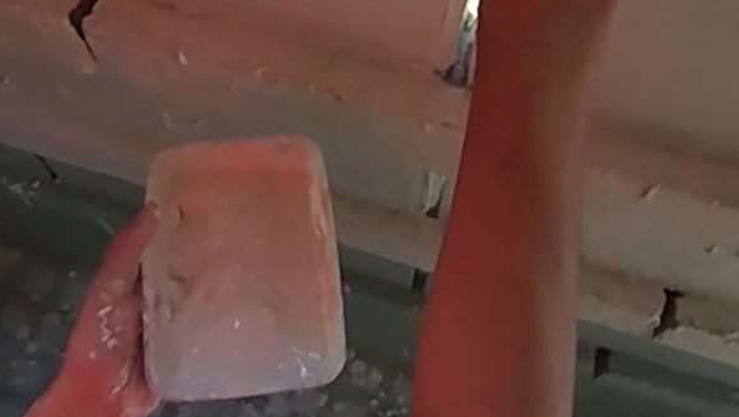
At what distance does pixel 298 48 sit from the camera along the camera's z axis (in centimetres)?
56.2

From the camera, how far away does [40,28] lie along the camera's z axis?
2.011ft

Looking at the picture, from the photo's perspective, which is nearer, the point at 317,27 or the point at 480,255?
the point at 480,255

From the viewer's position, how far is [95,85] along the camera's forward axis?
75.8cm

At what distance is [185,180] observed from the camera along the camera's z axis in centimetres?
46.5

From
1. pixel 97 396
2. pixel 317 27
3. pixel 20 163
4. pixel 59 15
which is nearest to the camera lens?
pixel 97 396

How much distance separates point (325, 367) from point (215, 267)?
0.100 meters

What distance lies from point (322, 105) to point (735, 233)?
34.7 cm

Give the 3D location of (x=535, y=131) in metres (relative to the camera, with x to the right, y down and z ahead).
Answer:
(0.066, -0.031, 0.282)

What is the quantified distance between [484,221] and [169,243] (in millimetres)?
234

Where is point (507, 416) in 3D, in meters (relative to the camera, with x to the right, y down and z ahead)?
(0.062, 0.092, 0.312)

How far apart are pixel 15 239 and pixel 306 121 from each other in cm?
123.9

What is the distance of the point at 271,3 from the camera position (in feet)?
1.769

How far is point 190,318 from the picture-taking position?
434 millimetres

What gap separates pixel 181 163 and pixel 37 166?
0.786m

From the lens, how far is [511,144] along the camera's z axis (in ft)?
0.940

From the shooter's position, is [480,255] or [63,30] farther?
[63,30]

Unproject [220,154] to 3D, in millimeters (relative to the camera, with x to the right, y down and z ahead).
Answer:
(-100, -36, 469)

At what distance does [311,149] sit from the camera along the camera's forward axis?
1.527 ft

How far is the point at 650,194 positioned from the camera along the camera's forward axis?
21.78 inches

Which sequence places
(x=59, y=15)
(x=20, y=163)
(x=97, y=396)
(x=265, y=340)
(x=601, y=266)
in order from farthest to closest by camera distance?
(x=20, y=163)
(x=601, y=266)
(x=59, y=15)
(x=265, y=340)
(x=97, y=396)

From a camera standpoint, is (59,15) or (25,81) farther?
(25,81)

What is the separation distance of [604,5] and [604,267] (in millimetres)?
578
